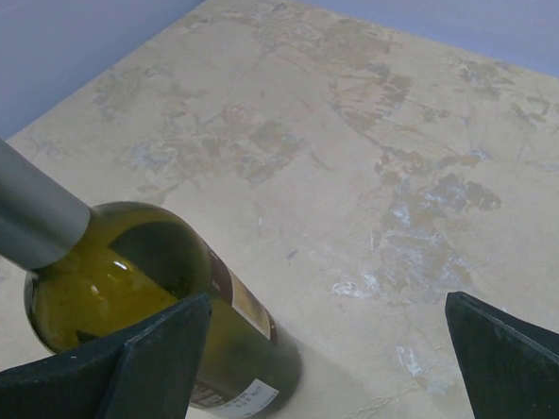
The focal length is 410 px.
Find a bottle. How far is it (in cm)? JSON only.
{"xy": [113, 259], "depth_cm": 15.1}
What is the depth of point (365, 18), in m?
0.584
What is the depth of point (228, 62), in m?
0.582
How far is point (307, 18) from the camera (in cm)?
61.4
